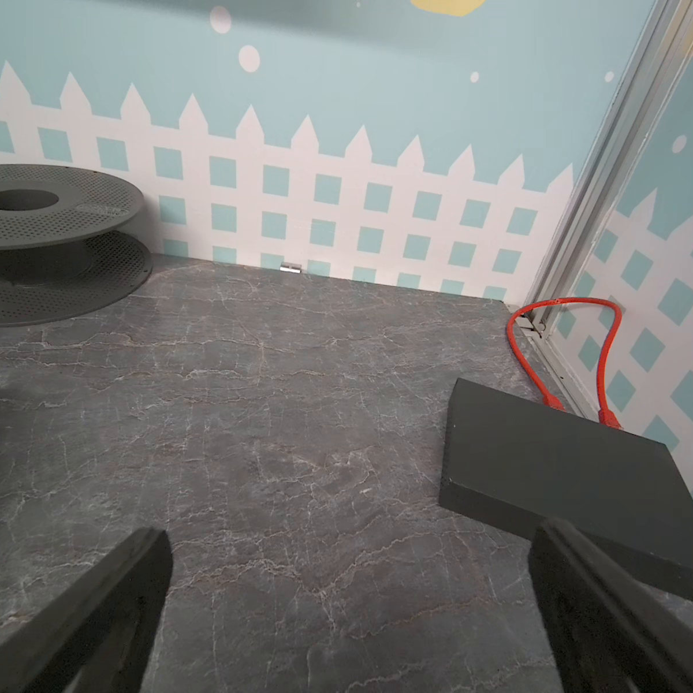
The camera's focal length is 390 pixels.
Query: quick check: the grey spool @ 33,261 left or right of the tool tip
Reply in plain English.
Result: In this image, the grey spool @ 33,261 sits on the gripper's left.
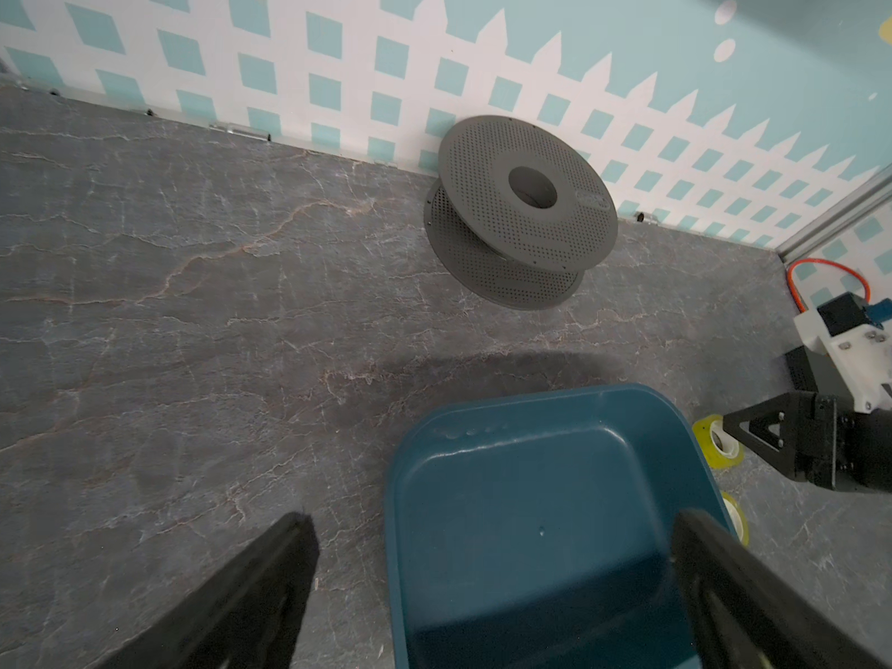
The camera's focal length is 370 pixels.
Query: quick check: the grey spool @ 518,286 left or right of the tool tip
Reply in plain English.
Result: In this image, the grey spool @ 518,286 sits on the gripper's right.
